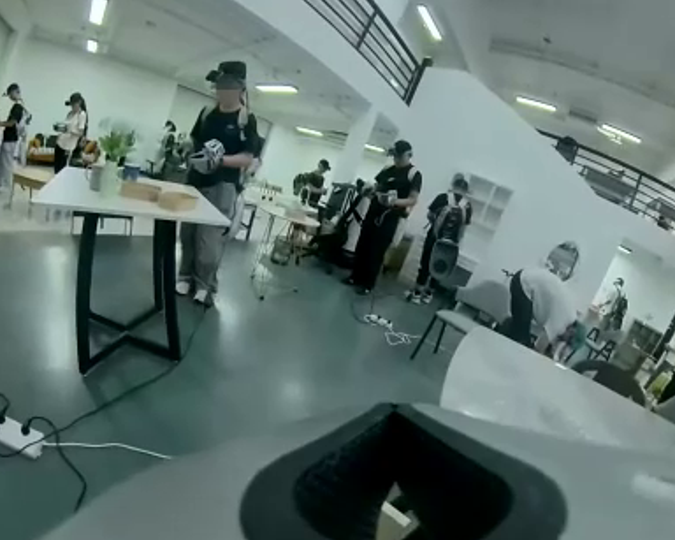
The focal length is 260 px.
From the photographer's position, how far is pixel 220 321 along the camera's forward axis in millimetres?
1639

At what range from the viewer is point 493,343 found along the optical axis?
0.73m

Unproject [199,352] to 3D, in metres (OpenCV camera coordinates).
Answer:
(-0.727, 0.419, 1.320)

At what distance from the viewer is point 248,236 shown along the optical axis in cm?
327.6

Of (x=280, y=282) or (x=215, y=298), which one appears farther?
(x=280, y=282)

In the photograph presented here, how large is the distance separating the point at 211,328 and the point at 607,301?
6159 millimetres

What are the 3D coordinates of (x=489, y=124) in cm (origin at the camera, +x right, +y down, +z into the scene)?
(219.3, -224.6, 327.7)

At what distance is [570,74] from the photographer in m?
3.85

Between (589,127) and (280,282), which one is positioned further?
(589,127)

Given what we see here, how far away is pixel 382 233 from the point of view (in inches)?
103.42

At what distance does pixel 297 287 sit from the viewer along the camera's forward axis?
8.149 ft

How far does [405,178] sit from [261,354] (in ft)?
6.28

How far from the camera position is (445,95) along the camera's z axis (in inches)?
146.38

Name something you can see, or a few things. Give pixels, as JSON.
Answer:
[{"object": "high table", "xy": [134, 208]}]

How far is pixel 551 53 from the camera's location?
3.74 metres

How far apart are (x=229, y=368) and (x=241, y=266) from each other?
138.4 centimetres

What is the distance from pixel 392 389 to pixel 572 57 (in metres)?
7.31

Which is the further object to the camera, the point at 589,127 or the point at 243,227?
the point at 589,127
